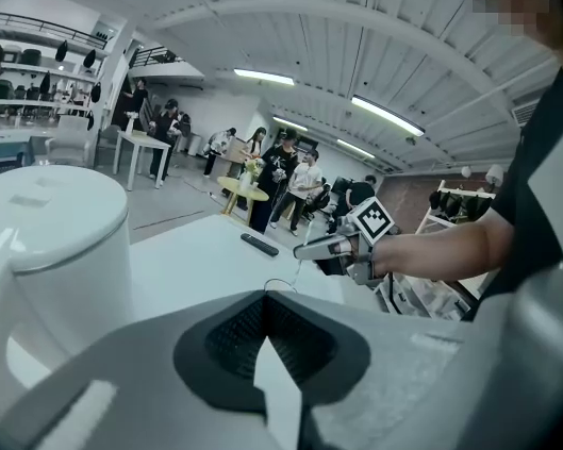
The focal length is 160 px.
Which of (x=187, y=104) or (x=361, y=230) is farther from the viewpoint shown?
(x=187, y=104)

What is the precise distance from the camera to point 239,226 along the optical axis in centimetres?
68.3

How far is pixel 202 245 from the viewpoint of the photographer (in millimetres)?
460

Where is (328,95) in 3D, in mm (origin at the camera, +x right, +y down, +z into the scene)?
(983, -2494, 2546)

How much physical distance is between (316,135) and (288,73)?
2340mm

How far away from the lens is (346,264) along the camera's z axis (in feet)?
1.081

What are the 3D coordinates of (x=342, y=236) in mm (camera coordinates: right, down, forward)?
(117, 23, 305)

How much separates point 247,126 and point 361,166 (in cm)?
365.7

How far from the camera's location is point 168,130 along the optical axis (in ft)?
6.811

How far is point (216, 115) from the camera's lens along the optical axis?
154.42 inches

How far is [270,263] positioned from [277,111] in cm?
518.7

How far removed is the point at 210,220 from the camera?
0.607 meters

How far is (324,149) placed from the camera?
4.620m

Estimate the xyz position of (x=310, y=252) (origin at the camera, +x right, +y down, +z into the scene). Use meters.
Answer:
(0.056, 0.054, 0.313)

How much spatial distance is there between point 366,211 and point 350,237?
57 mm

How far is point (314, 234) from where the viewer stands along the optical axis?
367.6cm

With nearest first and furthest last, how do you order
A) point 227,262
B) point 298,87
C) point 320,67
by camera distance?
point 227,262
point 320,67
point 298,87

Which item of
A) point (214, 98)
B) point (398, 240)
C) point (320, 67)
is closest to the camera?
point (398, 240)

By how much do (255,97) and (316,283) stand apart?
4952 mm

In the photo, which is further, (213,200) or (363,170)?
(363,170)

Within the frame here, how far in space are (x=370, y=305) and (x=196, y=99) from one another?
21.789 feet

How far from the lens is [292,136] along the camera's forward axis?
1784 millimetres

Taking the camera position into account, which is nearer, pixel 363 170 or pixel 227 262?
pixel 227 262
